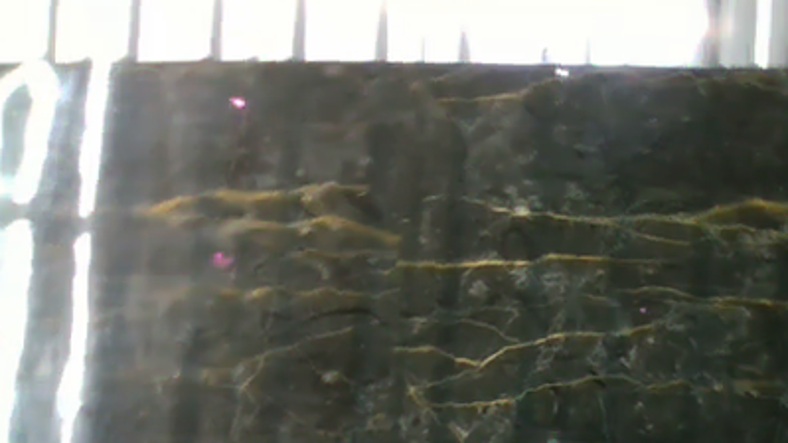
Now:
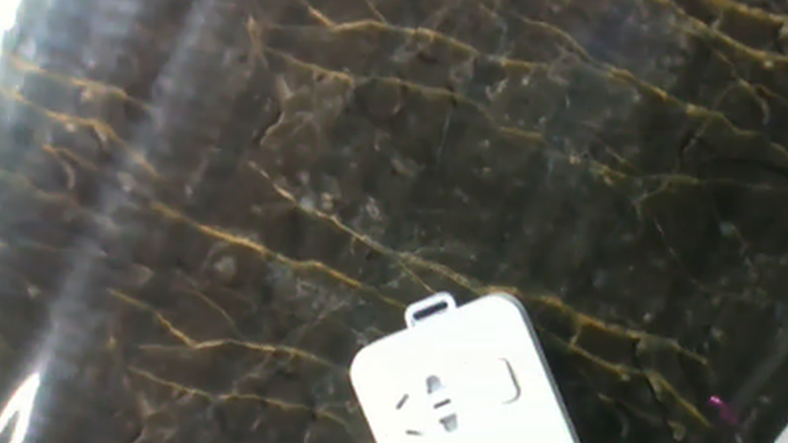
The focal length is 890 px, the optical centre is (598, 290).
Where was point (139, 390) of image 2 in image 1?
out of view
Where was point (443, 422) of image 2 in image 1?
out of view
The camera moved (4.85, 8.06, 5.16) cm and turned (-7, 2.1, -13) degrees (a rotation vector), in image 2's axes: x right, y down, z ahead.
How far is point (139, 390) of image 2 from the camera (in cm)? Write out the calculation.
In image 1: out of view, so can't triangulate
Depth ≈ 38.2 cm
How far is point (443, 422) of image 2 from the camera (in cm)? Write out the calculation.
In image 1: out of view, so can't triangulate
Depth ≈ 35.6 cm
